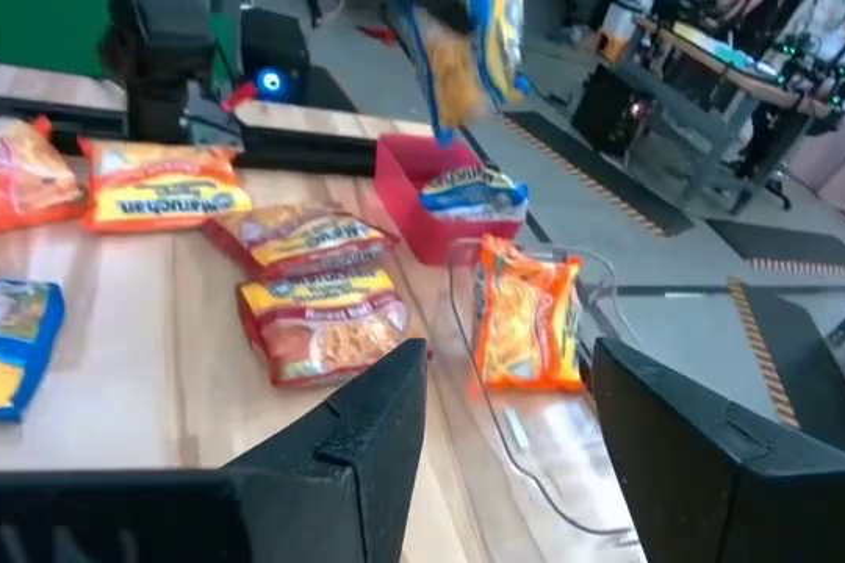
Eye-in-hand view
[request] How far should you strafe to line up with the blue-marked Maruchan packet near x=19, y=305 in centimetres? Use a full sentence.
[reply] Measured left/right from the fingertips, the blue-marked Maruchan packet near x=19, y=305 sits 31.9 cm to the left.
[request] Which gripper-frame move puts the fingers right at the crinkly blue-and-yellow packet near x=471, y=77 in centimetres? Use a full sentence.
[reply] Seen from the gripper's frame, the fingertips reach the crinkly blue-and-yellow packet near x=471, y=77 by moving 1.3 cm to the left, 6.3 cm up and 36.0 cm forward.
